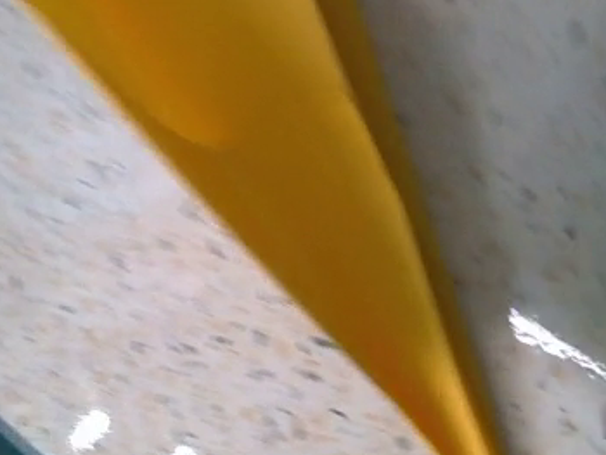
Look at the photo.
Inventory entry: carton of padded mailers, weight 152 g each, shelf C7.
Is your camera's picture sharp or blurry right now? Blurry
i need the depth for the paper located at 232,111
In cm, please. ~14.3 centimetres
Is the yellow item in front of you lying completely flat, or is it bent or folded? The yellow item is bent or folded rather than completely flat.
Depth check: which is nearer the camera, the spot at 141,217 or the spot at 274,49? the spot at 274,49
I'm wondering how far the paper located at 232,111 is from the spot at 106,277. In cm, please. ~7.0 centimetres
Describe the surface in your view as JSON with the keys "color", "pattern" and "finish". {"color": "pale beige-grey", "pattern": "speckled", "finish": "shiny"}
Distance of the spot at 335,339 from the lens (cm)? ~14.1 centimetres
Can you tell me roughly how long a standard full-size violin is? About 60 cm
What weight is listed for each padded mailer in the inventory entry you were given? 152 g
